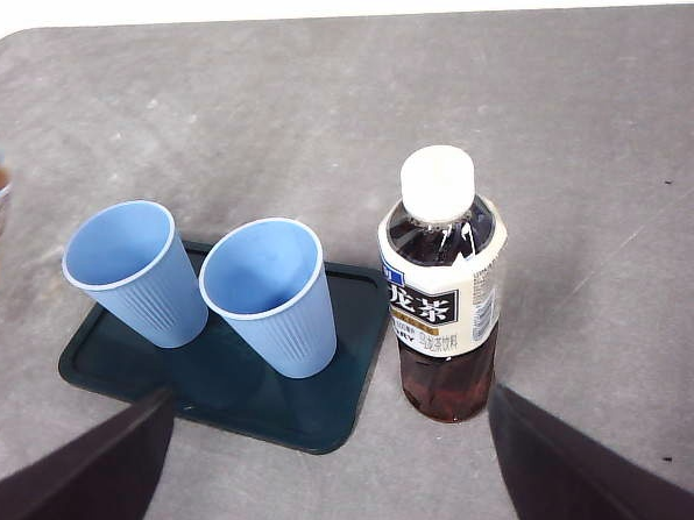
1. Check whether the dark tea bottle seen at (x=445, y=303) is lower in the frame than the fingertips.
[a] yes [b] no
b
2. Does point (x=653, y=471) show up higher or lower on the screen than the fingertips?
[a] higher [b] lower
b
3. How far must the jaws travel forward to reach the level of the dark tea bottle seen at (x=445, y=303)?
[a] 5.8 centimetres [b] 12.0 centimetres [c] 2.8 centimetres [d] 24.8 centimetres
b
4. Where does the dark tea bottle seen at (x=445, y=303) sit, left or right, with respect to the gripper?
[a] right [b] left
a
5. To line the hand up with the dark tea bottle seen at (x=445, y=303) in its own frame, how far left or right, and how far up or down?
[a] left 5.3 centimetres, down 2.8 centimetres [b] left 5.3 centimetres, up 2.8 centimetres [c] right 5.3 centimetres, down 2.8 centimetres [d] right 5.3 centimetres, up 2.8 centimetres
c
